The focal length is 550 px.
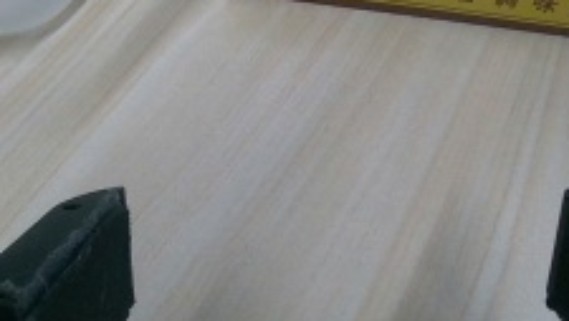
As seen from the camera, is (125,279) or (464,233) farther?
(464,233)

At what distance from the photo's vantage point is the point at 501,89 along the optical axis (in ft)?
0.529

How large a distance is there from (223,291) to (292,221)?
24 millimetres

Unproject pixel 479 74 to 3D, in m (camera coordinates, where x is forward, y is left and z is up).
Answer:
(0.164, -0.058, 0.026)

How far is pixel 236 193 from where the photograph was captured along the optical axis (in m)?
0.140

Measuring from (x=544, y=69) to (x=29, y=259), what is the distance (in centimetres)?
15.3

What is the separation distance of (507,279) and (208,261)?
0.072 metres

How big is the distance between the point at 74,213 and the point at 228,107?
0.078m

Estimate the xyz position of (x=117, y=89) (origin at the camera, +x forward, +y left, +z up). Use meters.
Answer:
(0.155, 0.047, 0.020)

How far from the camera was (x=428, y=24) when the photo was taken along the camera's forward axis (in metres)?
0.174

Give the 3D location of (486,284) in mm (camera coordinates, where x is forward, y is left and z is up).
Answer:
(129, -48, -30)

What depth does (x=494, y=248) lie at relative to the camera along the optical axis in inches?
5.28

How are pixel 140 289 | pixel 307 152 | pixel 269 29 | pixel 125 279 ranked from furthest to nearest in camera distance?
pixel 269 29, pixel 307 152, pixel 140 289, pixel 125 279

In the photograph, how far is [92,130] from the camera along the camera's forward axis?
0.148 metres

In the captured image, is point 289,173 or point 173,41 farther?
point 173,41

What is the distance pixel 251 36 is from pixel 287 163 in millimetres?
46

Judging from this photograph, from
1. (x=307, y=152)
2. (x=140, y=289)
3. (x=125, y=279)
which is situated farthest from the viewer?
(x=307, y=152)

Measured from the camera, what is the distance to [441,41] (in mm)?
170

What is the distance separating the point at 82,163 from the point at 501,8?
0.426 feet

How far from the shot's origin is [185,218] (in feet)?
0.444

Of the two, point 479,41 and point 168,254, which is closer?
point 168,254

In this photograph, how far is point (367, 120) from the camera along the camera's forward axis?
0.503 feet

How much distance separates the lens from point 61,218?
79 millimetres
